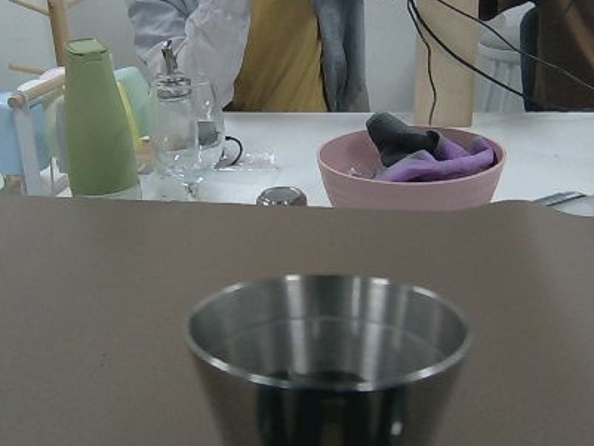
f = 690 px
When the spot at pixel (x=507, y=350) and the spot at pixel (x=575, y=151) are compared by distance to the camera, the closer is the spot at pixel (x=507, y=350).
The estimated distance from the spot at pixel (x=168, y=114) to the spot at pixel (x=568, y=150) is 0.61 m.
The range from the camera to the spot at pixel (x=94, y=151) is 0.68 m.
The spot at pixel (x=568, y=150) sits 1.01 m from the camera.
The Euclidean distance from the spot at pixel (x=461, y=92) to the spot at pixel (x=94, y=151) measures 0.66 m.
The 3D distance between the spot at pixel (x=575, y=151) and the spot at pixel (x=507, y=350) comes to 0.70 m.
